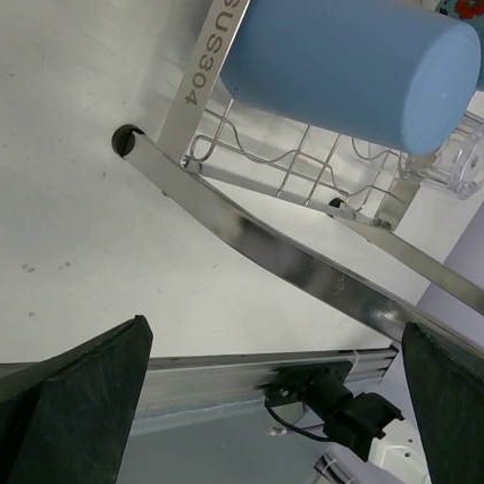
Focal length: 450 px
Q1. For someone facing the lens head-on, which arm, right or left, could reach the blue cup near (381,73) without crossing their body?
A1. Left.

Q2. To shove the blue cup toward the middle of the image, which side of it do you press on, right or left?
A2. Right.

